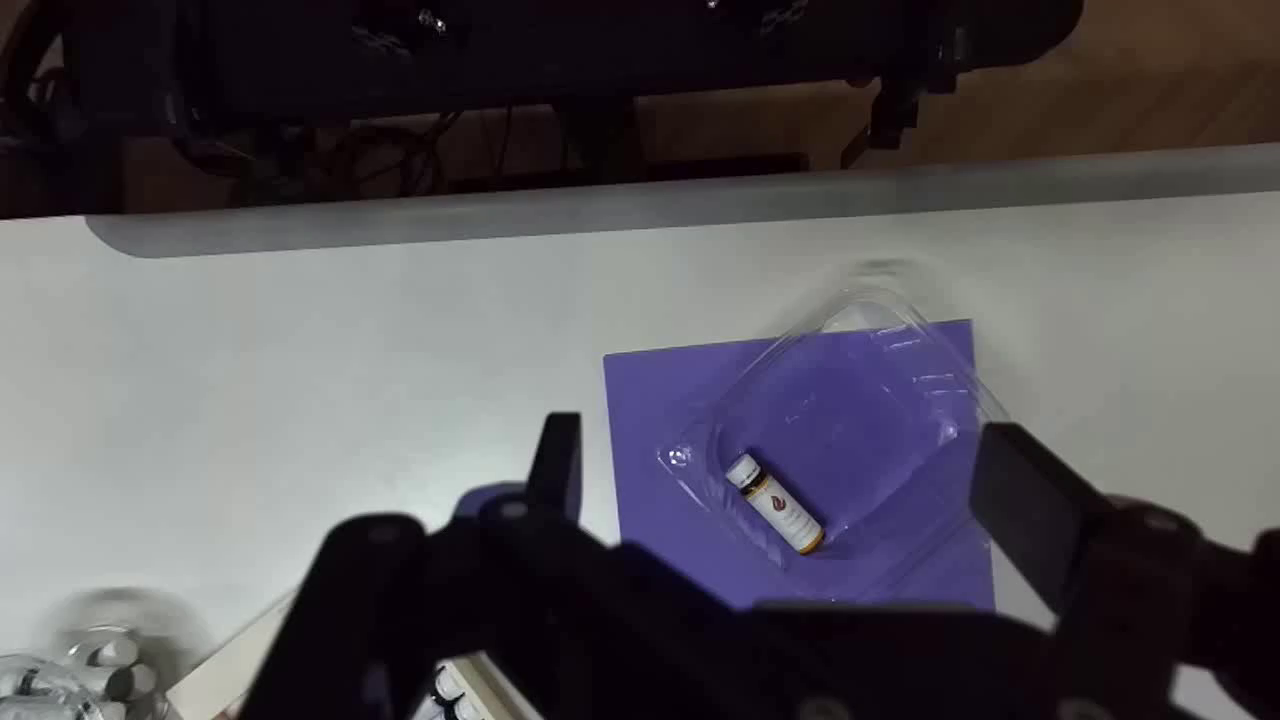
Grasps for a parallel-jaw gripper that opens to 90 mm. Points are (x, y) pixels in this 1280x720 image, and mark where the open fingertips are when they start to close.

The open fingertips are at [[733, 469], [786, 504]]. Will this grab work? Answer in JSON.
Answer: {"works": false, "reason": "too_narrow"}

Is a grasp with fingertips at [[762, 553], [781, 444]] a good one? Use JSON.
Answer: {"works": true}

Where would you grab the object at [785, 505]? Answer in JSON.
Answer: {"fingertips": [[752, 525], [797, 481]]}

